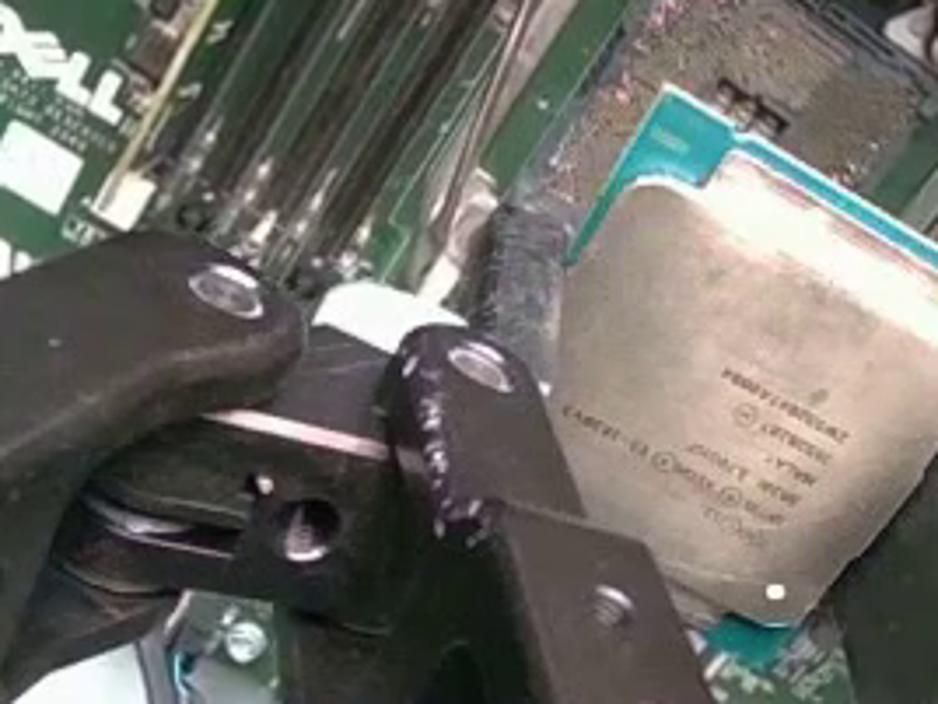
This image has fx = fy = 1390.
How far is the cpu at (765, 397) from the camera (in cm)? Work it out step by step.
True span: about 4.3 cm
Edge pixels: (567, 265), (907, 492)
Span in pixels = sqrt((907 - 567)^2 + (492 - 265)^2) = 409 px
Distance from the camera = focal length * true span / span in pixels = 1390 * 4.3 / 409 = 14.6 cm
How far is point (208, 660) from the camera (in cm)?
29.9
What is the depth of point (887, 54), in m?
0.228
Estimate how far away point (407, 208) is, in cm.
24.1
